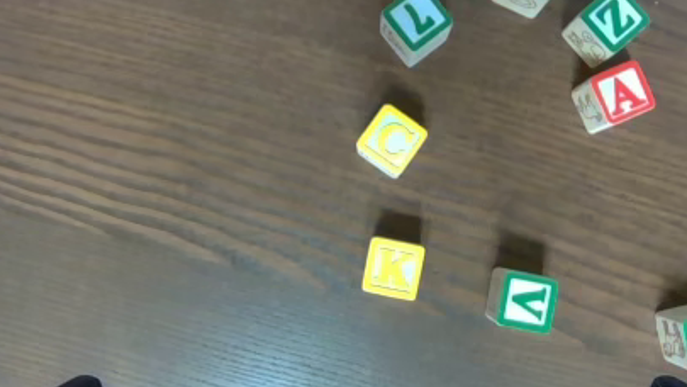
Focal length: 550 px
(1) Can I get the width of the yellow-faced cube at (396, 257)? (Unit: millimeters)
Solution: around 29 mm
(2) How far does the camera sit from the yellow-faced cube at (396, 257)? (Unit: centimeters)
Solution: around 30.2 cm
